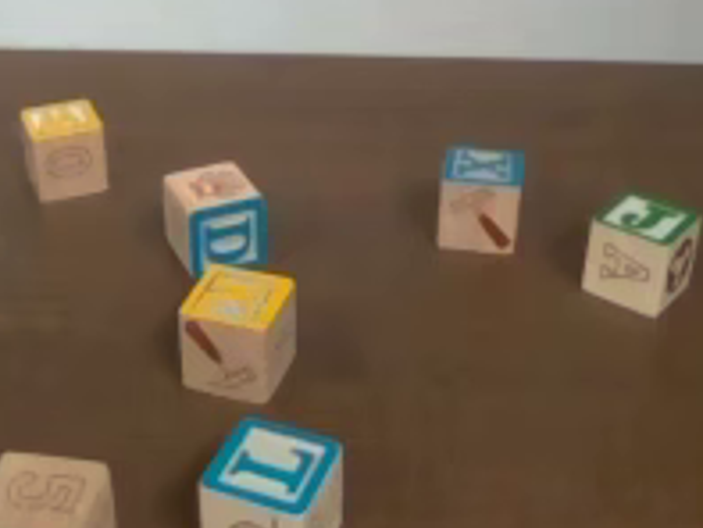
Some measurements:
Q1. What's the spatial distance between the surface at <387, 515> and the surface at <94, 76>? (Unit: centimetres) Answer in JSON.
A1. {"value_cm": 34.0}

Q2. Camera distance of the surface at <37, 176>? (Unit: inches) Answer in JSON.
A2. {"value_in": 18.9}

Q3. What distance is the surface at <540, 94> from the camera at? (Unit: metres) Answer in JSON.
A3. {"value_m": 0.588}

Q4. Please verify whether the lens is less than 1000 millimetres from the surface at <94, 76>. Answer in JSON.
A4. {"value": true}

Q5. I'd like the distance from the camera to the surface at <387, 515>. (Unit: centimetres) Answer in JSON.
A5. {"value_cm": 34.2}

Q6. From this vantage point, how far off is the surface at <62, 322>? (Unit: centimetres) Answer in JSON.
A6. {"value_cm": 41.5}

